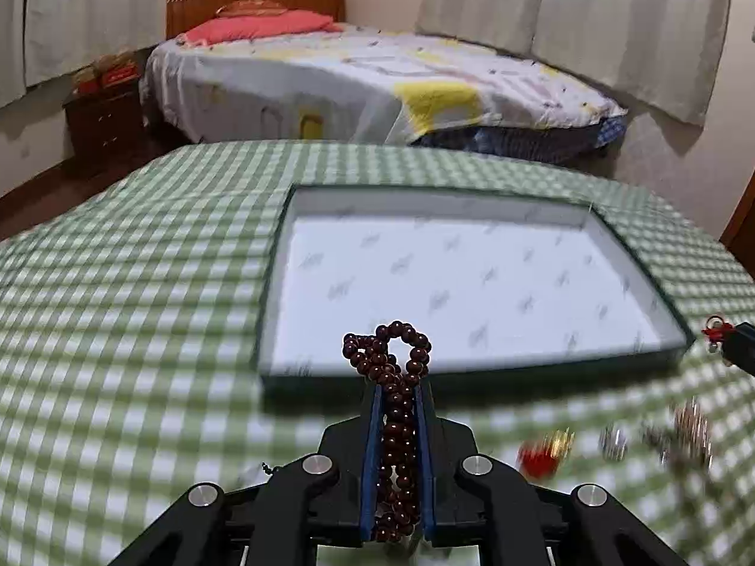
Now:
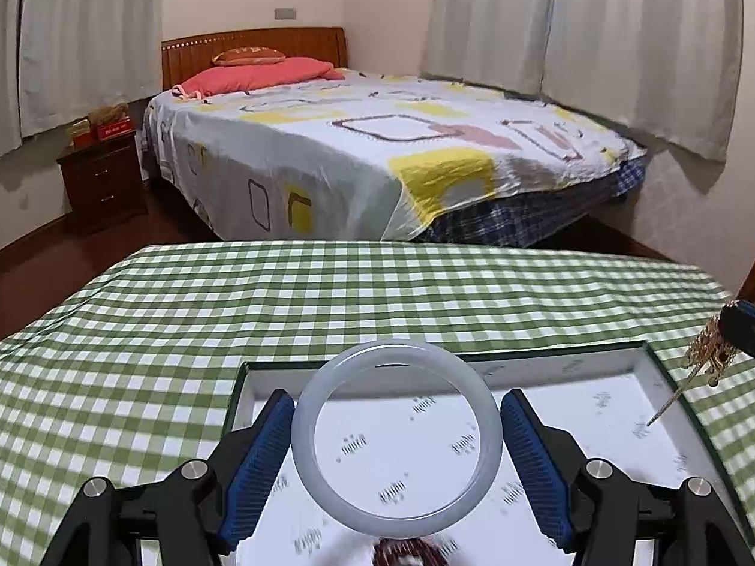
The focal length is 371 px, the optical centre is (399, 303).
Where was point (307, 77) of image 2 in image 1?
[309, 29]
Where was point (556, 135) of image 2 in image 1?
[539, 86]
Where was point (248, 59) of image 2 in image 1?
[252, 11]
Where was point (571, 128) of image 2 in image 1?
[555, 82]
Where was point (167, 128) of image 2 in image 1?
[174, 72]
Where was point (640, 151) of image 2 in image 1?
[621, 111]
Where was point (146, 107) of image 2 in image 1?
[149, 55]
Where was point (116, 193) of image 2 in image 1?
[118, 136]
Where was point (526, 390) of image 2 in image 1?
[497, 225]
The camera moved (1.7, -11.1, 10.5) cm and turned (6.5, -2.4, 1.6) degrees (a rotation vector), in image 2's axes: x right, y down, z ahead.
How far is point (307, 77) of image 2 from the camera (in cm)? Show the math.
Match in image 1: (309, 29)
Lens distortion: too large to triangulate
Depth by eye: about 175.8 cm
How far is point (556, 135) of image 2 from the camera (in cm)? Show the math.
Match in image 1: (539, 86)
Lens distortion: too large to triangulate
Depth by eye: about 99.4 cm
